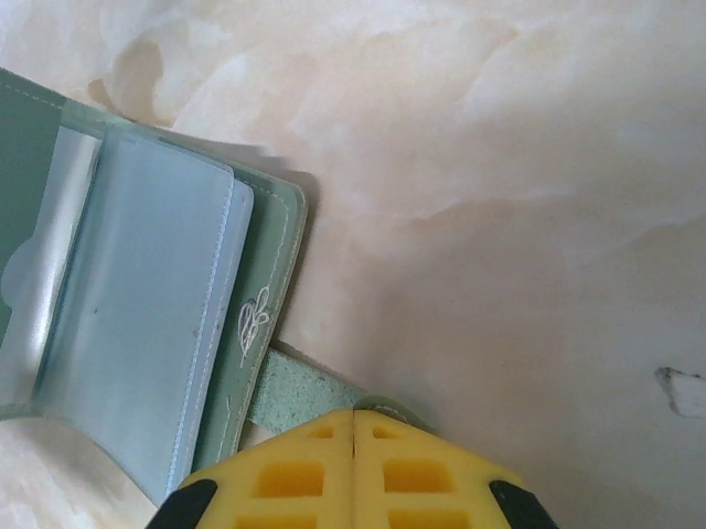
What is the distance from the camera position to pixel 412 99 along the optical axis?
0.285 ft

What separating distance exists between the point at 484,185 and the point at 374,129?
0.03 meters

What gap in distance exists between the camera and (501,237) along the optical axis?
3.16 inches

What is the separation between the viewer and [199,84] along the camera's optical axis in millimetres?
117

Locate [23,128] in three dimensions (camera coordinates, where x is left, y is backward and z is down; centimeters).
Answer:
(8.5, -11.0, -3.6)

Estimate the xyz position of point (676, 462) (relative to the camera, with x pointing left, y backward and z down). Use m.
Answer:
(-0.052, -0.069, 0.031)

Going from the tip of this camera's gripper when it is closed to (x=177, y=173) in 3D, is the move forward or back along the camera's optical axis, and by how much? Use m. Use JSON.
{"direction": "forward", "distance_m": 0.018}

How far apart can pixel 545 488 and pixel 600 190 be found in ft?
0.18

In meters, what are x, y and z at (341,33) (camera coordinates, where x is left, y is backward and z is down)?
(0.003, -0.094, -0.051)

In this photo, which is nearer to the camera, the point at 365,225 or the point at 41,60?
the point at 365,225

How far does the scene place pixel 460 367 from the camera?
86mm

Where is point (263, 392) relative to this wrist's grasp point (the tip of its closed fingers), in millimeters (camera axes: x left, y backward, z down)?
(24, -17, -4)

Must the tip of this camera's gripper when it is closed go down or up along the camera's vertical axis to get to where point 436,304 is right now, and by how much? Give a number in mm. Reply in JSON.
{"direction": "up", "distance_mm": 28}

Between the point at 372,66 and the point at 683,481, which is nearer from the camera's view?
the point at 683,481

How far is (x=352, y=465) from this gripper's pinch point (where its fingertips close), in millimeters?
25

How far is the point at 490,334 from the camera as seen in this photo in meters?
0.08

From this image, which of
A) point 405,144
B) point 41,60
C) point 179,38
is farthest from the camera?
point 41,60

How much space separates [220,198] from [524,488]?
85 mm

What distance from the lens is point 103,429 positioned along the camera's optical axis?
130 millimetres

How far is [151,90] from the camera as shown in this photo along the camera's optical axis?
0.420ft

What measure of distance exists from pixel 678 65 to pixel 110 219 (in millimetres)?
134

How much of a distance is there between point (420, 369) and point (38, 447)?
19.2 cm

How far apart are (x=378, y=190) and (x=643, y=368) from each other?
58mm

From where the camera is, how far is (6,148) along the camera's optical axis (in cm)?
10.8

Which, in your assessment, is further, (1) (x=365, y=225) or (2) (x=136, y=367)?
(2) (x=136, y=367)

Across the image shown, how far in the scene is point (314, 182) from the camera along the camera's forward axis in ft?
0.33

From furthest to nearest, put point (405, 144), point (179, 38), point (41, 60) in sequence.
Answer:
point (41, 60), point (179, 38), point (405, 144)
